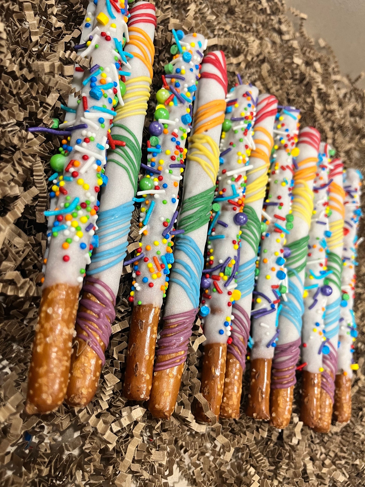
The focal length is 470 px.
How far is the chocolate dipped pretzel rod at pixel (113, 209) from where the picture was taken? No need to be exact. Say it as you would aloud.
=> Eight inches
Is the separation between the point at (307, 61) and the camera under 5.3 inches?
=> No
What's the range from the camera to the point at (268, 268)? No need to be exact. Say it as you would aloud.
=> Ten inches
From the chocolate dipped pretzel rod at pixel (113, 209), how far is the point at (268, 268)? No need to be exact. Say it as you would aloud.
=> Four inches
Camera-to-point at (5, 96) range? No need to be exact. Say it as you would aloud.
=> Eight inches
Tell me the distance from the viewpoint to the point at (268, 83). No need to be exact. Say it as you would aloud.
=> Eleven inches
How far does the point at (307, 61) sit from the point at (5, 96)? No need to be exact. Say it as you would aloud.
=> Eight inches
